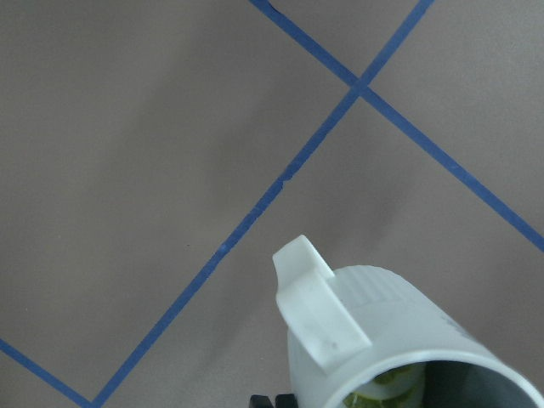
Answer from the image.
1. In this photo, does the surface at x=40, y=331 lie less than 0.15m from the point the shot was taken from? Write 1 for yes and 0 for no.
0
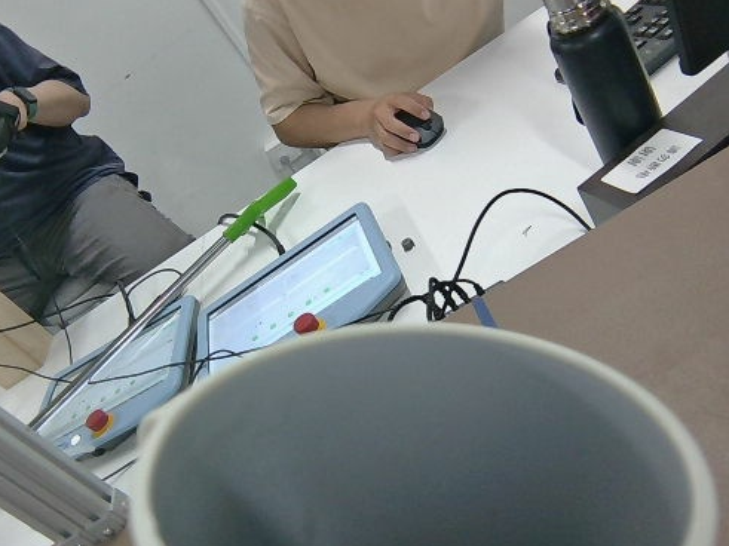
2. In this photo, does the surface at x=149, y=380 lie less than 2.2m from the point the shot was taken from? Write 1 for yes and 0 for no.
1
